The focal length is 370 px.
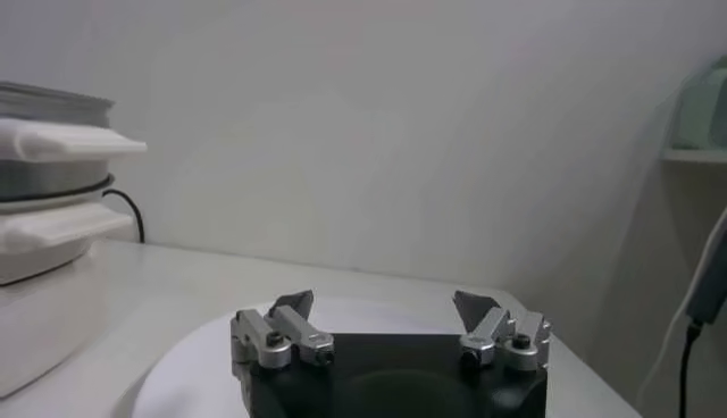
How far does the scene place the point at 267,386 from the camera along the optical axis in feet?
0.419

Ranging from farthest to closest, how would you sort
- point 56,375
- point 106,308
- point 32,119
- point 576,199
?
point 576,199 → point 106,308 → point 56,375 → point 32,119

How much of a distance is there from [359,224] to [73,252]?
0.396m

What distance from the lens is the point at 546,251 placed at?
65.2cm

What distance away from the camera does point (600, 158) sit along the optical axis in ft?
2.039

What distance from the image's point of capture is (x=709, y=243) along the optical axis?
1.613ft

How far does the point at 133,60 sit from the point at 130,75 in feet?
0.076

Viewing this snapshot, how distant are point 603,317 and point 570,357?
0.972 ft

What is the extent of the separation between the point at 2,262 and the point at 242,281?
0.985 ft

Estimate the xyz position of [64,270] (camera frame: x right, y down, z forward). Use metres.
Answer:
(-0.245, 0.049, 0.297)

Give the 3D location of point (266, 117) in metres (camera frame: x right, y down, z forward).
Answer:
(-0.161, -0.148, 0.591)

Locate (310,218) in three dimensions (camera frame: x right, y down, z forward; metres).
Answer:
(-0.095, 0.013, 0.622)

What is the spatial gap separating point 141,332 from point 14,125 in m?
0.230

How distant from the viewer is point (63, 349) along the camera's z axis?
0.995 feet

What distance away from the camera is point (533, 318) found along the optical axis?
16.8 cm

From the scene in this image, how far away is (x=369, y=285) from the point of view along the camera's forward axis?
586 mm

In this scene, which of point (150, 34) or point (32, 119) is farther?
point (150, 34)

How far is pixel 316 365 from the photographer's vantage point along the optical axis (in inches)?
5.54

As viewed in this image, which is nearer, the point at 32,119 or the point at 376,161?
the point at 32,119

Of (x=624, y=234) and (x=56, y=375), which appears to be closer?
(x=56, y=375)

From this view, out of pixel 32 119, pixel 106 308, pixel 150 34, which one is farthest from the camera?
pixel 150 34

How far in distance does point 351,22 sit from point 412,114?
16.7cm

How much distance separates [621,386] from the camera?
2.341ft
